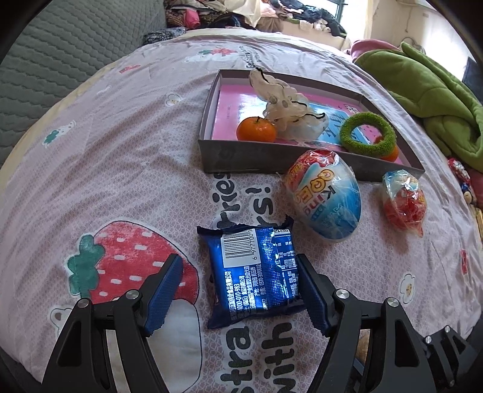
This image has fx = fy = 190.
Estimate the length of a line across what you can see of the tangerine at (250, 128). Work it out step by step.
True size: about 3.8 cm
Edges: (236, 128), (276, 130)
Size in pixels = sqrt((276 - 236)^2 + (130 - 128)^2) = 40 px
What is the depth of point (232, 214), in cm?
14.4
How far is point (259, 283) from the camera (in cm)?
9.7
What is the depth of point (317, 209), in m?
0.108
